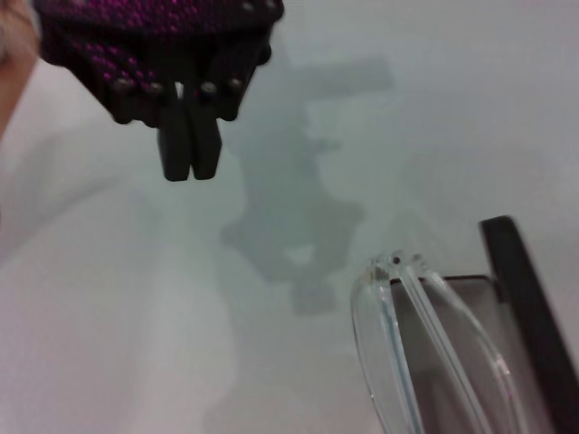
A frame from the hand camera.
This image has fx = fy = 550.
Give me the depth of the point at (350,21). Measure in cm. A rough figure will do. 51 cm.
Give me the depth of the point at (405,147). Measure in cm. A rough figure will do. 41 cm.
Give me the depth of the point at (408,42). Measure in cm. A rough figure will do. 49 cm.
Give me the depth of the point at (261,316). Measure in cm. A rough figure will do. 32 cm.
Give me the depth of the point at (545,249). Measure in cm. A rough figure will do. 37 cm.
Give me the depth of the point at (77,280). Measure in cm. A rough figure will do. 33 cm.
